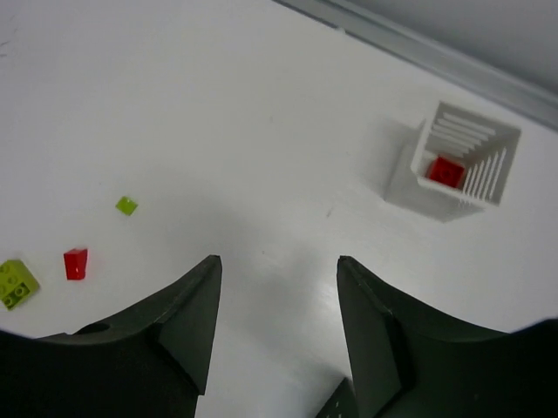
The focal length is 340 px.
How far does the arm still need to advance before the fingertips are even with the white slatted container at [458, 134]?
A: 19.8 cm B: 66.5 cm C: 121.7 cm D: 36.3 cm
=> A
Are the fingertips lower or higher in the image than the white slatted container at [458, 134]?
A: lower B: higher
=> A
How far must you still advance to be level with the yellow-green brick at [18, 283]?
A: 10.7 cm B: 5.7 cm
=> A
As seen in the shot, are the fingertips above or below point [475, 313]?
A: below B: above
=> B
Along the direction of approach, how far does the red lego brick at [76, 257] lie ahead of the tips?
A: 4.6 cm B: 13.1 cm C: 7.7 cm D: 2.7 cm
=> B
